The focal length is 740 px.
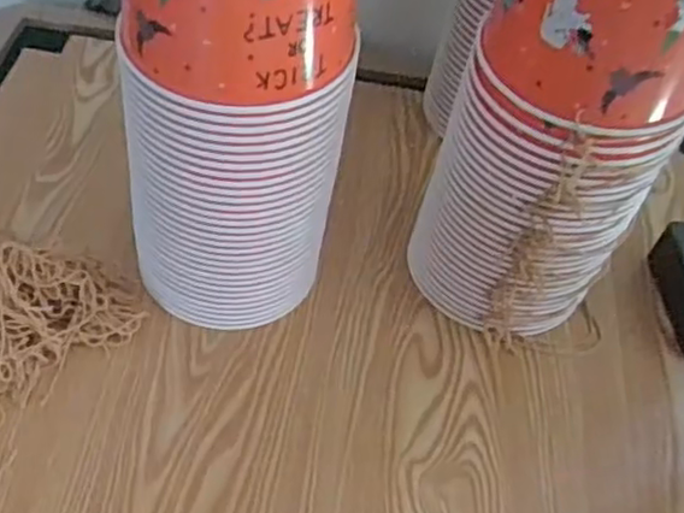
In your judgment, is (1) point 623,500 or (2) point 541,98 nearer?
(2) point 541,98

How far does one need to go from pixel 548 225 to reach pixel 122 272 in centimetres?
36.6

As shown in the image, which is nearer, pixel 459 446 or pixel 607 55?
pixel 607 55

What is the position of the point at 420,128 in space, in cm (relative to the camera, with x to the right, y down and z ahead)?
(8.6, -14.1, 88.5)

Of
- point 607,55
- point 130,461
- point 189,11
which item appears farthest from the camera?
point 130,461

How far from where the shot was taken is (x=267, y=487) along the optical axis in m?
0.552

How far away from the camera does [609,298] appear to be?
73.3 cm

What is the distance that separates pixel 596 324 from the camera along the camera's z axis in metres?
0.716

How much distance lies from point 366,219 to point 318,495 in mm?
311

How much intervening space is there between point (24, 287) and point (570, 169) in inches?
16.64

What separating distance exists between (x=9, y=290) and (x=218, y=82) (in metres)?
0.249

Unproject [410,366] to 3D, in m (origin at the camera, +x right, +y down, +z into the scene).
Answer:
(0.057, 0.098, 0.648)

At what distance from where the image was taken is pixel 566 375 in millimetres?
672

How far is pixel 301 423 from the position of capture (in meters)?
0.596

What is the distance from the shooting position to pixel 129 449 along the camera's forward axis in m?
0.556

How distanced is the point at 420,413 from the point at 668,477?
0.669 ft

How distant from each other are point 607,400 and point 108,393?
1.397 ft

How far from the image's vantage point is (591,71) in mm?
502

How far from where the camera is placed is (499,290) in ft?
2.076

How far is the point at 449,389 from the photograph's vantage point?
64.0 centimetres

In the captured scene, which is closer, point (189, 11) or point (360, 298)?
point (189, 11)

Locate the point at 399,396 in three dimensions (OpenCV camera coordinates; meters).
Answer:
(0.046, 0.121, 0.626)

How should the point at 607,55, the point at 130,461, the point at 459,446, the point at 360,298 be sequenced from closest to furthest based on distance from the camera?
the point at 607,55 < the point at 130,461 < the point at 459,446 < the point at 360,298
